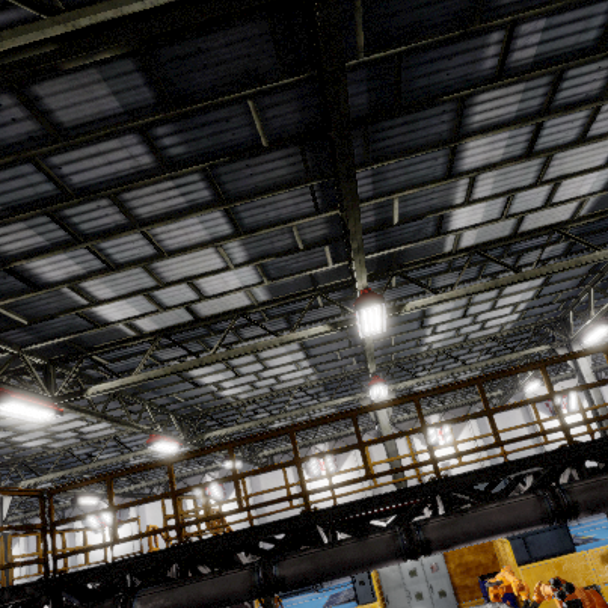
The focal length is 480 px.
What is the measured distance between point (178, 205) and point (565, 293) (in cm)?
1315

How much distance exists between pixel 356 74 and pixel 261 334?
7978 mm

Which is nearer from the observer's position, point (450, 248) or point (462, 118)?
point (462, 118)

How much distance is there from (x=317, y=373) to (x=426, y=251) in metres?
7.80

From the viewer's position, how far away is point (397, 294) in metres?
12.9

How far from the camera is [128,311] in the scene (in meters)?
10.8

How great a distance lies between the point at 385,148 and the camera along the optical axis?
786cm

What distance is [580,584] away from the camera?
463 inches

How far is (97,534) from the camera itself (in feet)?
106

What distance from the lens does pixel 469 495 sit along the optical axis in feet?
21.5

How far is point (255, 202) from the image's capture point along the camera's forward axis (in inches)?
331

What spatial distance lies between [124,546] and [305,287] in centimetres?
2908

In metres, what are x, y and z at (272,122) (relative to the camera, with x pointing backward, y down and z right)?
(-6.99, -2.38, -0.39)

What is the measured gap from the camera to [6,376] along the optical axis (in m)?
12.0

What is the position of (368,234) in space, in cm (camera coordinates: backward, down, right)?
(-998, -134, 135)

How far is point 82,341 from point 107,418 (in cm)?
312

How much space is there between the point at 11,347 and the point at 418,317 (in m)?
10.6

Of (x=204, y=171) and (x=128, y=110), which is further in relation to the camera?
(x=204, y=171)

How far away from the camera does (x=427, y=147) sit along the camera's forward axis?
795cm

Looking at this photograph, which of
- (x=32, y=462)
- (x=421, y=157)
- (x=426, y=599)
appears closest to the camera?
(x=421, y=157)

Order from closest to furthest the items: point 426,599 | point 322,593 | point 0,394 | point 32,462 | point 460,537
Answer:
point 460,537
point 0,394
point 426,599
point 32,462
point 322,593

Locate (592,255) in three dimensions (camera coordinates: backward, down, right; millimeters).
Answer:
(-10694, -1060, 6527)

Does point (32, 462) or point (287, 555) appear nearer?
point (287, 555)
